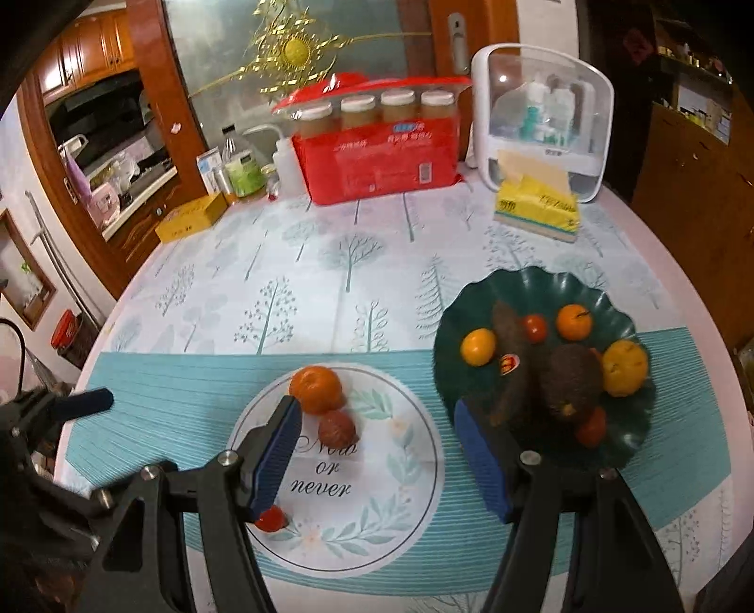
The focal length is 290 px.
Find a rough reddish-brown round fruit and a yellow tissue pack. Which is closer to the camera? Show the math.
Rough reddish-brown round fruit: pixel (336, 426), depth ~ 21.5 cm
Yellow tissue pack: pixel (527, 203), depth ~ 34.9 cm
Compare the depths: 21.5 < 34.9
Answer: rough reddish-brown round fruit
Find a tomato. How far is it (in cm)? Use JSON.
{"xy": [593, 431], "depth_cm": 17.3}
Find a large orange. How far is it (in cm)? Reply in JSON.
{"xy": [315, 386], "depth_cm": 23.2}
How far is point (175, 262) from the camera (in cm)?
47.7
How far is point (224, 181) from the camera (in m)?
0.546
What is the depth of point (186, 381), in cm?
29.1
